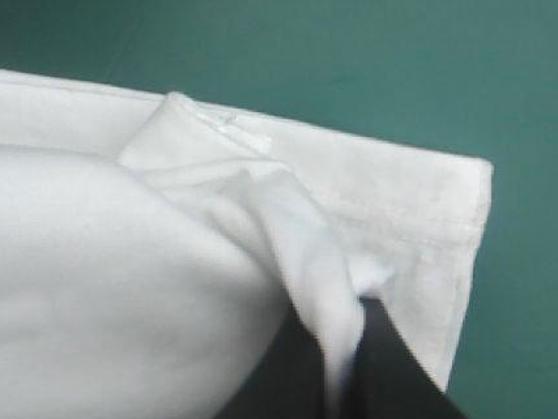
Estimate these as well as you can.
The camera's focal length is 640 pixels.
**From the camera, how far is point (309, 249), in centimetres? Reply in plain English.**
The camera sees point (309, 249) at a depth of 12.2 cm.

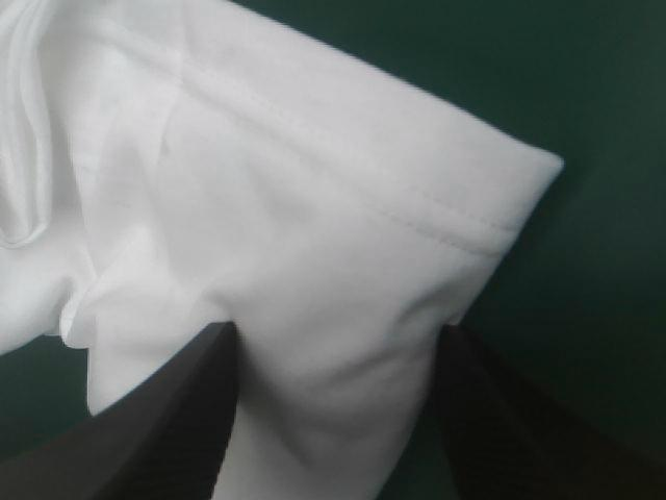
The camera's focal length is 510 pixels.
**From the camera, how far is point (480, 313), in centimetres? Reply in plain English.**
The camera sees point (480, 313) at a depth of 11.7 cm.

